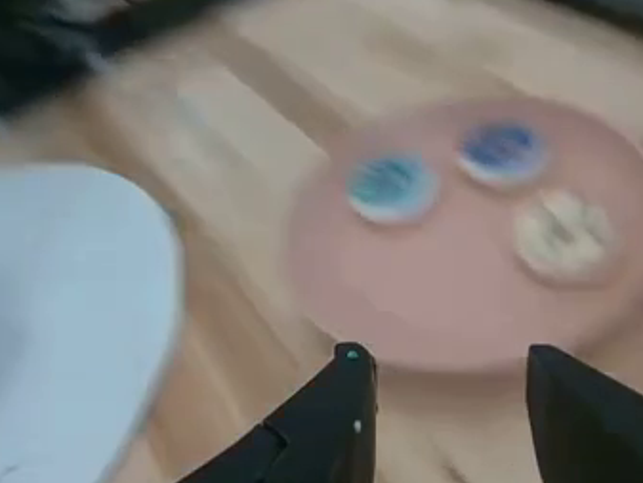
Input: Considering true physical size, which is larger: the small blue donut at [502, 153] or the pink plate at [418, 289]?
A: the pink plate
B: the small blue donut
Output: A
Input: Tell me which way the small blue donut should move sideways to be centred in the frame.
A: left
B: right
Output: A
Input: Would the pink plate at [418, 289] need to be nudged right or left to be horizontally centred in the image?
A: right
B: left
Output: B
